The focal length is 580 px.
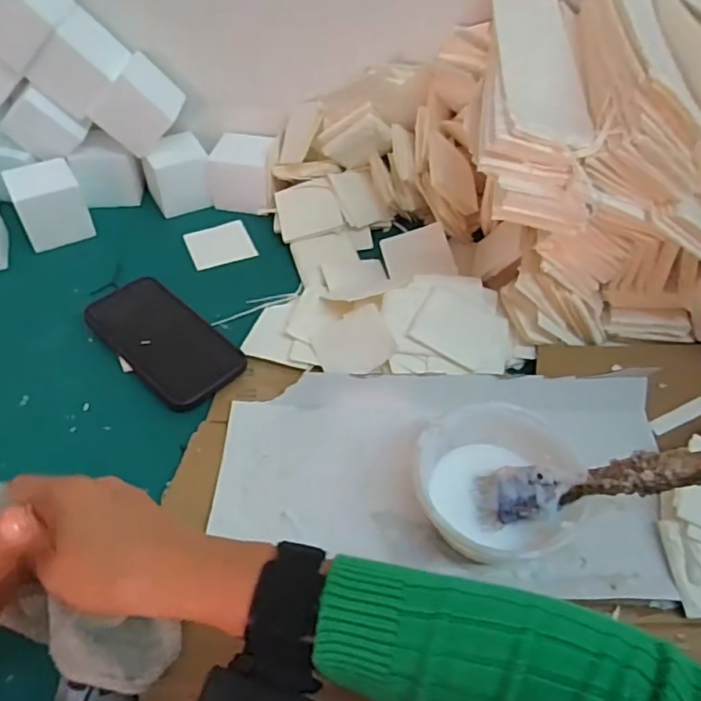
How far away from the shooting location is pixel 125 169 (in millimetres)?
674

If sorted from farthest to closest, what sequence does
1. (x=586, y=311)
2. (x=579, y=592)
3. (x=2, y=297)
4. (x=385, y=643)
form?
(x=2, y=297), (x=586, y=311), (x=579, y=592), (x=385, y=643)

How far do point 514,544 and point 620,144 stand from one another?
28.4 cm

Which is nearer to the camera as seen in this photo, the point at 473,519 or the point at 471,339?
the point at 473,519

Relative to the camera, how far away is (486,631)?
258 millimetres

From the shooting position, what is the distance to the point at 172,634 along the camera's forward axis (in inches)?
13.29

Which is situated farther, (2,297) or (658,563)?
(2,297)

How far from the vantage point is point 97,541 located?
0.292 m

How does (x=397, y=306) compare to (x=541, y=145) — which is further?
(x=397, y=306)

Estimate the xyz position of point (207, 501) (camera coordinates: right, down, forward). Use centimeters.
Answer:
(-10.6, 11.2, 43.2)

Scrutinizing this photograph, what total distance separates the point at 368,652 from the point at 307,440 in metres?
0.220

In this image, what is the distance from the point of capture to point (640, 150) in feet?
1.324

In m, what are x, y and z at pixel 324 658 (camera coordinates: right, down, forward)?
(-0.012, 0.141, 0.266)

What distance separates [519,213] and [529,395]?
0.155 m

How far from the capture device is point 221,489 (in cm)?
44.1

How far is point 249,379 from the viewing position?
0.517m

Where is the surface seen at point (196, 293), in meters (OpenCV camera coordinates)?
(-0.159, -0.059, 0.603)

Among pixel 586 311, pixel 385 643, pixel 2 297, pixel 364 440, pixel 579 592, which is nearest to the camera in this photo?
pixel 385 643

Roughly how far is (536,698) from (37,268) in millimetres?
607

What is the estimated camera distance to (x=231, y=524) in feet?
1.372

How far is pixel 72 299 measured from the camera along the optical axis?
23.29 inches

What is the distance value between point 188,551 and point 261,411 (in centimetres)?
20.1

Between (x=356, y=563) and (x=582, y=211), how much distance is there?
1.002 ft
